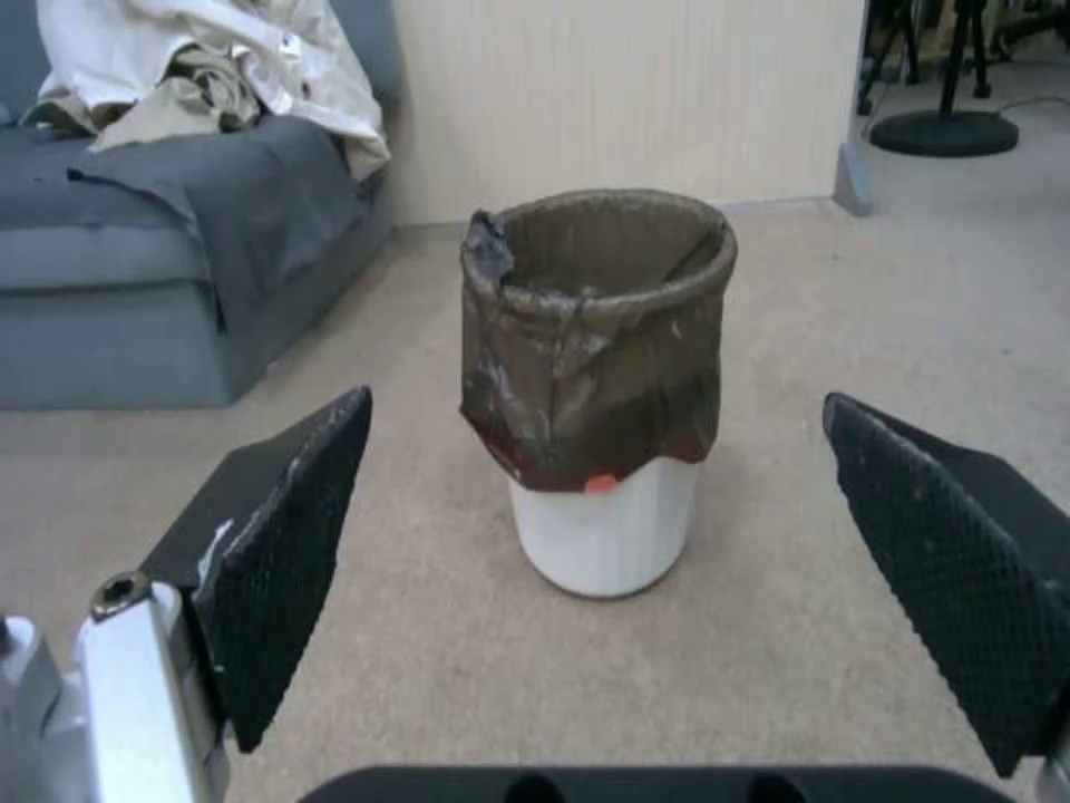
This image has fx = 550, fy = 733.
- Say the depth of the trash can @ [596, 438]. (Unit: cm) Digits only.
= 44.7
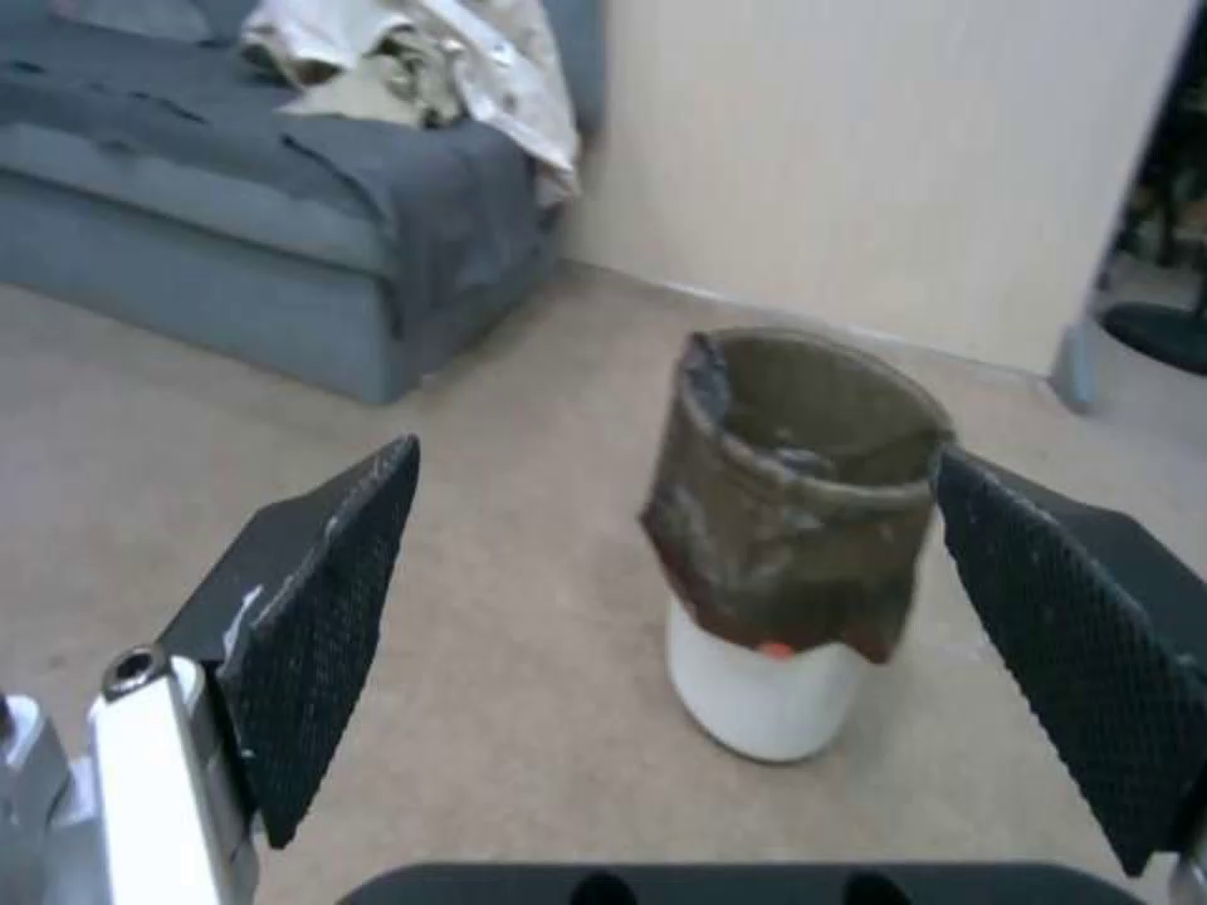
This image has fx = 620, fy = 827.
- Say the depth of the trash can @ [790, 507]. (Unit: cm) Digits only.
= 46.2
